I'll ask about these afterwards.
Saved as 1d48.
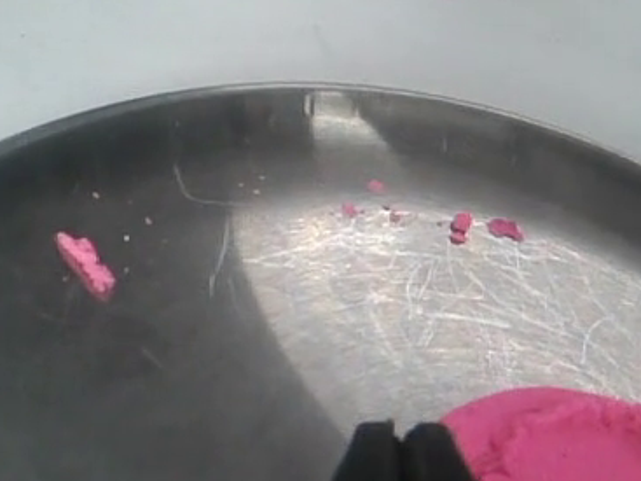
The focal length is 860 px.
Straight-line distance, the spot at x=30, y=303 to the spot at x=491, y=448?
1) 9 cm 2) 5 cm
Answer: 1
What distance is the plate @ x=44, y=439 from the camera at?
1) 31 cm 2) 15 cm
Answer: 2
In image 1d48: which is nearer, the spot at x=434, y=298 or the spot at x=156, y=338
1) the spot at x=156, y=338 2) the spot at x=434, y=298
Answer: 1
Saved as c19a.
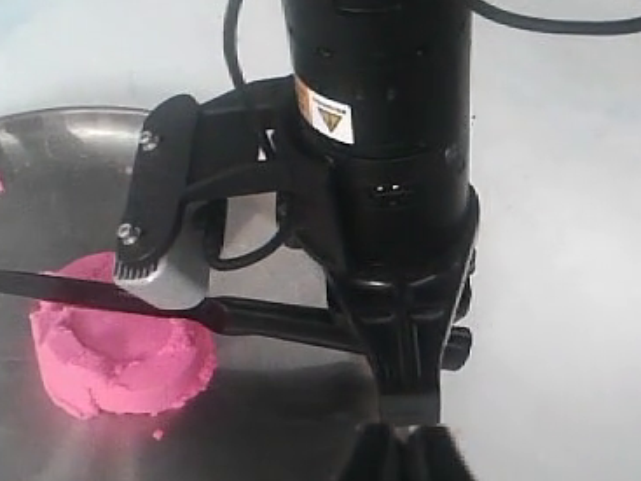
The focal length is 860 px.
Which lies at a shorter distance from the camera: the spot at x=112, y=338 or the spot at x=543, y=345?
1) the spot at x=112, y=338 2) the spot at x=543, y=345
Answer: 1
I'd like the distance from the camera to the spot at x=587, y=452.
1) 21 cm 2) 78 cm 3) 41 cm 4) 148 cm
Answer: 3
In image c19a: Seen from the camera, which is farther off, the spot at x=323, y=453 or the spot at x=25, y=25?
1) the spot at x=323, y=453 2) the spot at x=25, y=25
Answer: 2
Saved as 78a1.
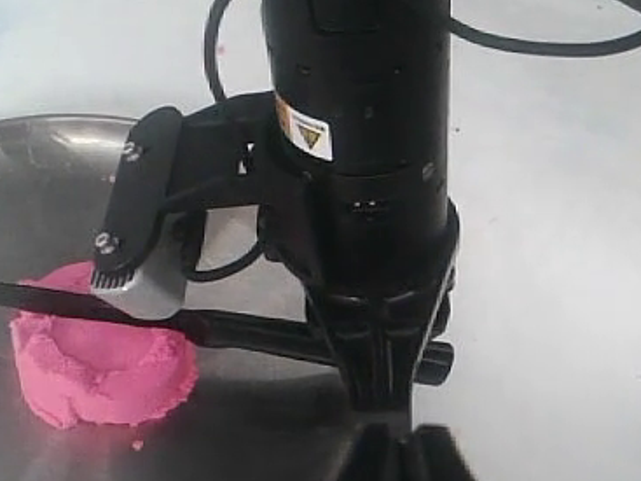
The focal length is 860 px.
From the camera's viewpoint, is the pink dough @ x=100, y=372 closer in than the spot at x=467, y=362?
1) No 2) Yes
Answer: 2
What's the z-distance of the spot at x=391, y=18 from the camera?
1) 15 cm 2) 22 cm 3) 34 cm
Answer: 2
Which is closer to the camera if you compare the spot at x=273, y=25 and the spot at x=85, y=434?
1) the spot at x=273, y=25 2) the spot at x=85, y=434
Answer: 1
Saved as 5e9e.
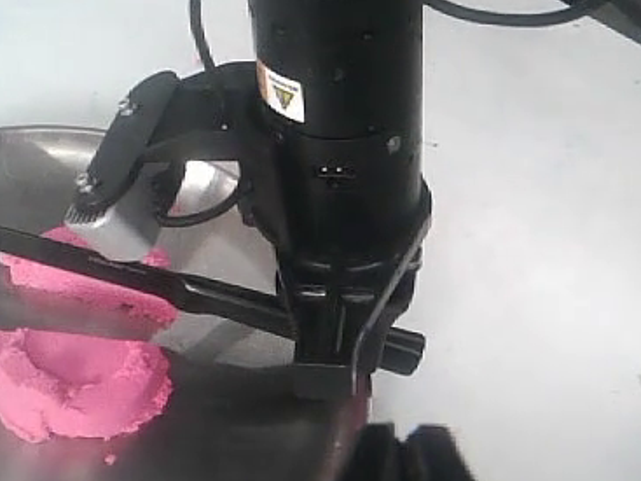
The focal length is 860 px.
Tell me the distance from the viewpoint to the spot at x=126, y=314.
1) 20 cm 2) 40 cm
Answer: 2
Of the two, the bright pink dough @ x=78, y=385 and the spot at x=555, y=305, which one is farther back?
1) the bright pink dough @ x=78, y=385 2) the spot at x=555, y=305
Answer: 2
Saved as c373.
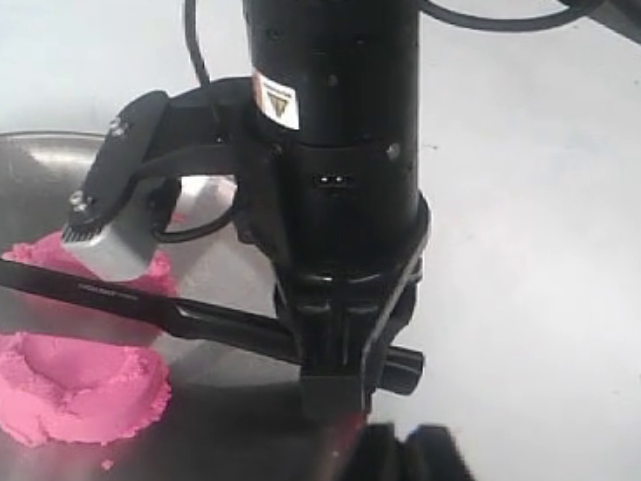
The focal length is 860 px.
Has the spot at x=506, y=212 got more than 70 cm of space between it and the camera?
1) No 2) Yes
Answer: 1
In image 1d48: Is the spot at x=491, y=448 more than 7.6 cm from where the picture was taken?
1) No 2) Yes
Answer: 2
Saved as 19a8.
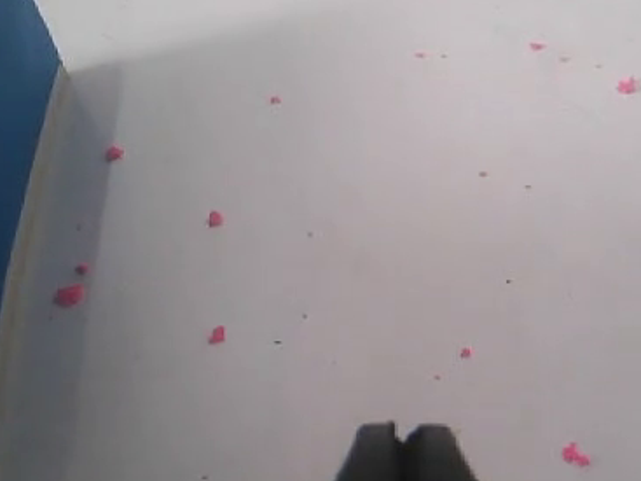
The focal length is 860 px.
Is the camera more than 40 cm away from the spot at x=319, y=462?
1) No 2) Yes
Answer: 1
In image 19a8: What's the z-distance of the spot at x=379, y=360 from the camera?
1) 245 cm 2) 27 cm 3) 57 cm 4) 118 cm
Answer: 2
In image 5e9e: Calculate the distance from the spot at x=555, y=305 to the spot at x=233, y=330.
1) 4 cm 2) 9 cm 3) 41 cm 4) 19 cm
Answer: 4
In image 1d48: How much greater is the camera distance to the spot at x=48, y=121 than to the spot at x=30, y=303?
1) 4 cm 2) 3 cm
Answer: 1
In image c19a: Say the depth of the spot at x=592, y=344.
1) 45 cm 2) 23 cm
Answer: 1
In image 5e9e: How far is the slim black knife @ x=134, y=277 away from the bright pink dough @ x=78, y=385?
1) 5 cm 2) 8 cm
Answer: 1
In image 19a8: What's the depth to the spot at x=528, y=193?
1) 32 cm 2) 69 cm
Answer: 1
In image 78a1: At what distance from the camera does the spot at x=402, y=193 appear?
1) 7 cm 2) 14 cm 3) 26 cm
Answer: 3
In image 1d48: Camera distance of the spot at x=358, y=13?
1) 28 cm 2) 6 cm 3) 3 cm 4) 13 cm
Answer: 1
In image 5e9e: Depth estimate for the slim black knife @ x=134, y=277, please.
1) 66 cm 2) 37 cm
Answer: 2
